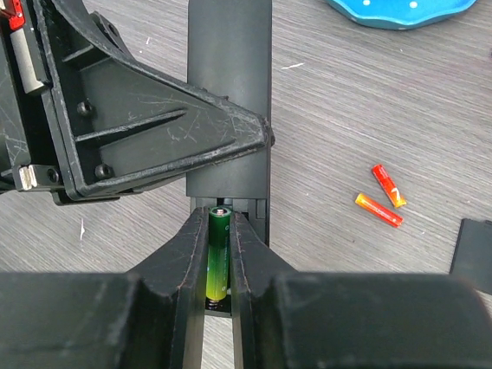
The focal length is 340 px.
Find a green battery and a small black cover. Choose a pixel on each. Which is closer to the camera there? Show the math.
Green battery: pixel (220, 214), depth ≈ 13.8 cm
Small black cover: pixel (476, 259), depth ≈ 28.0 cm
Depths: 13.8 < 28.0
Closer: green battery
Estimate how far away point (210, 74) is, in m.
0.149
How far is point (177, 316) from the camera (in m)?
0.051
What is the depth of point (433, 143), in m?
0.319
